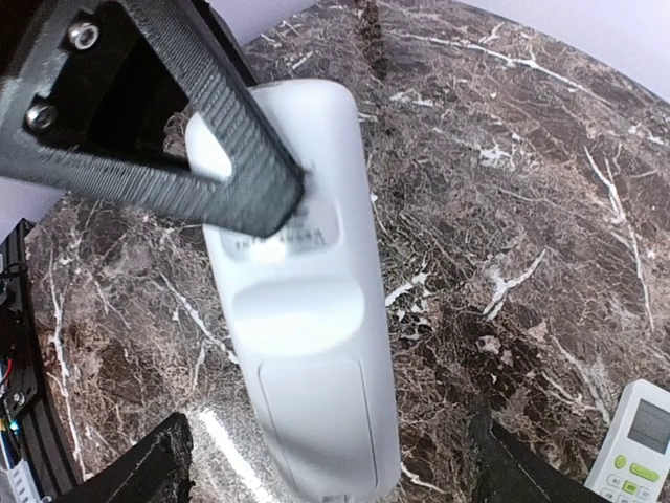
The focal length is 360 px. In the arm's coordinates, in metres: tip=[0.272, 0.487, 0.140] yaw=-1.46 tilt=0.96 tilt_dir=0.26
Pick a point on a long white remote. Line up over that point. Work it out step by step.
Long white remote: at (300, 290)
Where the gripper would land: (326, 434)
Error right in the image ≈ 0.001 m
Error up in the image ≈ 0.033 m
Image right, in the arm's axes = (cos(yaw), sin(yaw)) = (cos(-1.46), sin(-1.46)) = (0.111, -0.994)
Image up, in the arm's axes = (-sin(yaw), cos(yaw)) = (0.994, 0.111)
Move = error right * image right + error up * image up = 0.001 * (0.111, -0.994) + 0.033 * (0.994, 0.111) = (0.033, 0.003) m
Goal = tip + move = (0.272, 0.487) + (0.033, 0.003) = (0.305, 0.490) m
Length of the move = sqrt(0.033^2 + 0.003^2) = 0.033 m
Lined up to begin with (within 0.02 m)? 0.033 >= 0.02, so no
